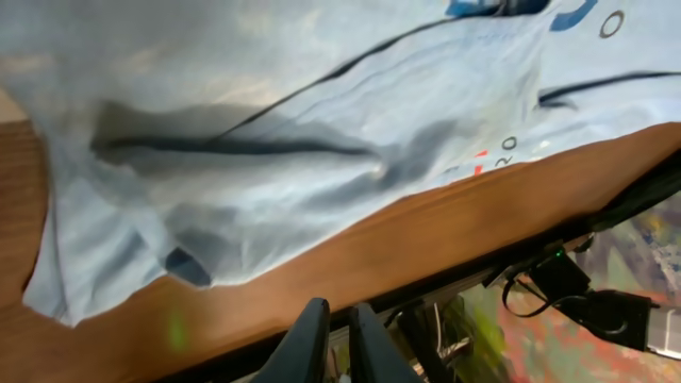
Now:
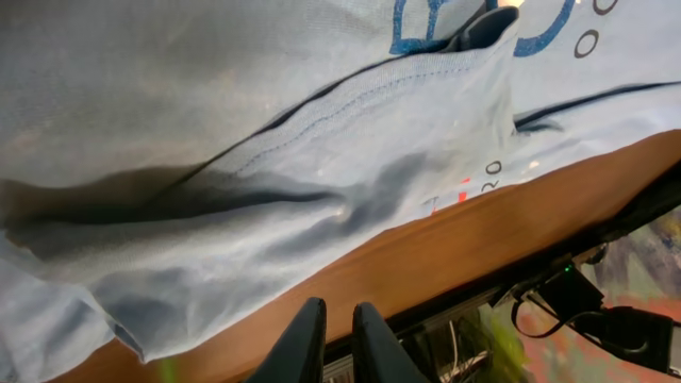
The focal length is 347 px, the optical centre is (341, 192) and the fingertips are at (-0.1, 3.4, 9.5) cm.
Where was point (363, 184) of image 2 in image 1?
[398, 145]
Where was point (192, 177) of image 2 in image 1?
[258, 118]
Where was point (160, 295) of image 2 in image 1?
[219, 230]
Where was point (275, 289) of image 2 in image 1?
[314, 238]
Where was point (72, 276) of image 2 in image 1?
[159, 197]
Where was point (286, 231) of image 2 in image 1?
[330, 182]
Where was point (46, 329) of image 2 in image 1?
[98, 263]
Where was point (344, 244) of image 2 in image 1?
[379, 199]
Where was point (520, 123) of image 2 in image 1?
[544, 98]
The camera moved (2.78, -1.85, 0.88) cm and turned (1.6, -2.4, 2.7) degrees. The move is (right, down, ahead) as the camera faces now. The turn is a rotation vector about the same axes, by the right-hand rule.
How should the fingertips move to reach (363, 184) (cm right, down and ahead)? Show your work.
Match in image 1: (398, 145)
Lens distortion: small
With the camera's turn undone = (398, 145) rotated by (-1.6, 2.4, -2.7) degrees = (411, 152)
Parallax in x = 411 - 363 = 48 px
Pixels from centre = 411 - 341 = 70 px
Depth = (focal length * move right - pixels from centre * move ahead) / parallax = (347 * 2.78 - 70 * 0.88) / 48 = (964.66 - 61.6) / 48 = 903.06 / 48 = 18.8 cm
Right of the camera = (x - centre x) * depth / focal length = (363 - 341) * 18.8 / 347 = 1.2 cm
Down from the camera = (y - centre y) * depth / focal length = (184 - 192) * 18.8 / 347 = -0.4 cm
Offset = (right, down, depth) - fingertips = (1.2, -0.4, 18.8) - (-0.1, 3.4, 9.5) = (1.3, -3.8, 9.3) cm
Would the fingertips close on that exact spot? no
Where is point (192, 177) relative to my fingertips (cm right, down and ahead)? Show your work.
Match in image 1: (258, 118)
Lens distortion: small
With the camera's turn undone = (258, 118) rotated by (-1.6, 2.4, -2.7) degrees = (271, 132)
Parallax in x = 271 - 192 = 79 px
Pixels from centre = 271 - 341 = -70 px
Depth = (focal length * move right - pixels from centre * move ahead) / parallax = (347 * 2.78 - (-70) * 0.88) / 79 = (964.66 - (-61.6)) / 79 = 1026.26 / 79 = 13.0 cm
Right of the camera = (x - centre x) * depth / focal length = (192 - 341) * 13.0 / 347 = -5.6 cm
Down from the camera = (y - centre y) * depth / focal length = (177 - 192) * 13.0 / 347 = -0.6 cm
Offset = (right, down, depth) - fingertips = (-5.6, -0.6, 13.0) - (-0.1, 3.4, 9.5) = (-5.5, -4.0, 3.5) cm
Would the fingertips close on that exact spot? no
